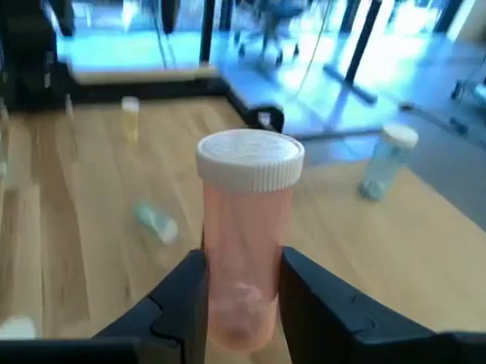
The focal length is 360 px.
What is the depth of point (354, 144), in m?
2.391
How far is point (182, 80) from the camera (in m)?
0.781
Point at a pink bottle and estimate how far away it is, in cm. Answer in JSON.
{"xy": [245, 239], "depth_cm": 9.0}
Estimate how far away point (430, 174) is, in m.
2.237
